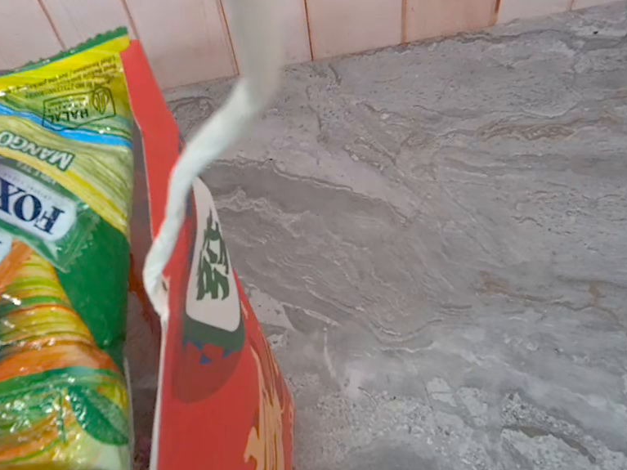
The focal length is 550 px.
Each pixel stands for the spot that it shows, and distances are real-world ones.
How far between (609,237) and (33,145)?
352mm

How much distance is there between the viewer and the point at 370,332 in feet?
1.201

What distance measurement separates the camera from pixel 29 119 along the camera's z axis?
0.419 feet

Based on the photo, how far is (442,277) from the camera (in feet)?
1.251

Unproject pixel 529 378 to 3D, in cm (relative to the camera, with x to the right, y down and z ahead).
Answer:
(11.0, 7.4, 34.7)

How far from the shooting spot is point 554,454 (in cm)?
32.8

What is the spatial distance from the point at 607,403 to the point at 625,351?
30 mm

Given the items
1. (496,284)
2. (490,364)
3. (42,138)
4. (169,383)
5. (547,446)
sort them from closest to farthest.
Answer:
(169,383), (42,138), (547,446), (490,364), (496,284)

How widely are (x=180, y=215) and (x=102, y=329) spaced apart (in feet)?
0.125

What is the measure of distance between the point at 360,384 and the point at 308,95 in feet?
0.751

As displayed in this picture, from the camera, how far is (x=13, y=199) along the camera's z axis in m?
0.118

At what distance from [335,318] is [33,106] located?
0.879 feet

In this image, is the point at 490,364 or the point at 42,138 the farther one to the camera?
the point at 490,364

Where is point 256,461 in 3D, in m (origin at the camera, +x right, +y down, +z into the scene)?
(-0.016, 0.055, 0.145)

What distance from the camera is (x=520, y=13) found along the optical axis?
0.478 meters

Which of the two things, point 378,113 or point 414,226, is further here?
point 378,113

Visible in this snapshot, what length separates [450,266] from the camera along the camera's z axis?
15.11 inches

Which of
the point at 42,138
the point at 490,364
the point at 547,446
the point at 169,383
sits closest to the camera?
the point at 169,383

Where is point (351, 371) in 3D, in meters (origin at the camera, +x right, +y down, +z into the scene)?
(0.018, 0.078, 0.354)

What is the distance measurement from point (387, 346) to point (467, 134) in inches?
6.39

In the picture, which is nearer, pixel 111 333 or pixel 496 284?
pixel 111 333

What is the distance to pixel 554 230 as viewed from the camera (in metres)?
0.391

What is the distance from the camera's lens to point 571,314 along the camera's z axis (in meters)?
0.364
